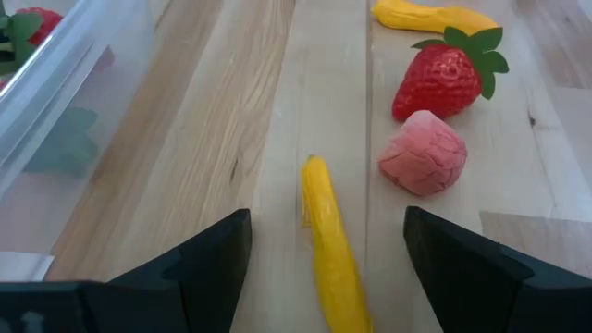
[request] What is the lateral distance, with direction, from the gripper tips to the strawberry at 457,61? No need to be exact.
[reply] Right 2 in.
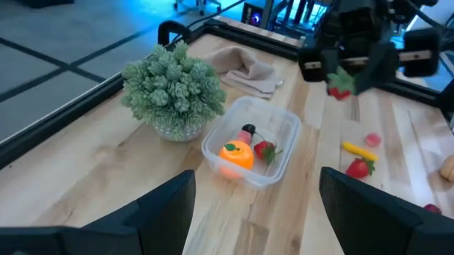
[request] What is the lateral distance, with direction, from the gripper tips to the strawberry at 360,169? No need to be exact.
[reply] Right 8 in.
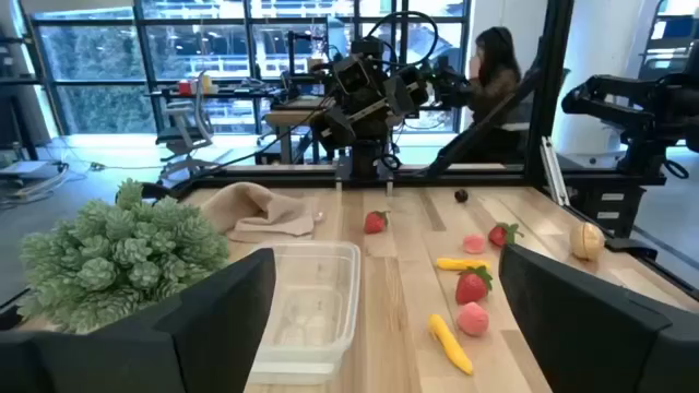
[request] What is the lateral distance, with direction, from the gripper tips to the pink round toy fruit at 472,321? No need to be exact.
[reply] Right 4 in.
